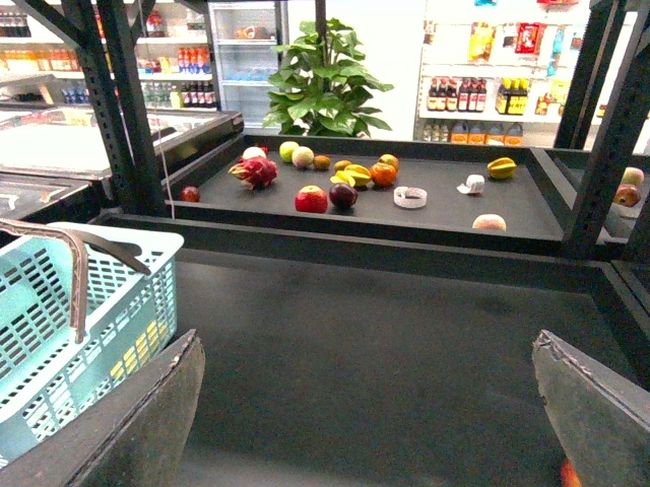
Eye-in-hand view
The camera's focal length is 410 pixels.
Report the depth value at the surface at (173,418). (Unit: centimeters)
8.3
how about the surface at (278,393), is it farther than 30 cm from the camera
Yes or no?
yes
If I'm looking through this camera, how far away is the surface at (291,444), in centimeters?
54.8
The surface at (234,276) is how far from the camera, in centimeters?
89.6
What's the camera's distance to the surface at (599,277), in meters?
0.774
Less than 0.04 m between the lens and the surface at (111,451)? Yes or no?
no
